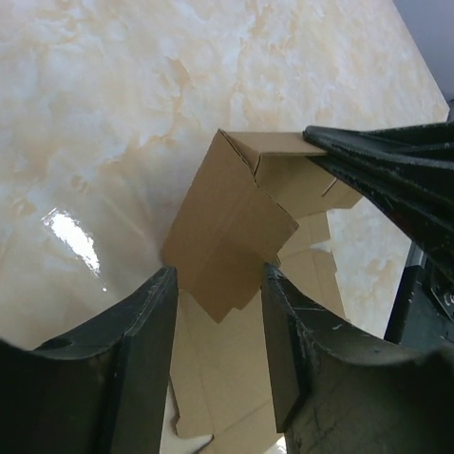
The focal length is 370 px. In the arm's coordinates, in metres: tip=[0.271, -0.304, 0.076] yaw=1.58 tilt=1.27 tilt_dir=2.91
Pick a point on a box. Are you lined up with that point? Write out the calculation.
Box: pixel (258, 199)
Going straight down, the gripper lands at: (148, 292)
Offset right in the picture ≈ 0.005 m
Offset up in the picture ≈ 0.027 m
Picture right, in the arm's axes = (cos(yaw), sin(yaw)) = (cos(1.58), sin(1.58)) = (-0.009, 1.000)
Picture up, in the arm's axes = (-sin(yaw), cos(yaw)) = (-1.000, -0.009)
Move = offset right * picture right + offset up * picture up = 0.005 * (-0.009, 1.000) + 0.027 * (-1.000, -0.009) = (-0.027, 0.005) m
Goal = tip + move = (0.271, -0.304) + (-0.027, 0.005) = (0.244, -0.299) m
Distance to move = sqrt((-0.027)^2 + 0.005^2) = 0.027 m
Lined up (within 0.02 m)? 0.027 >= 0.02, so no
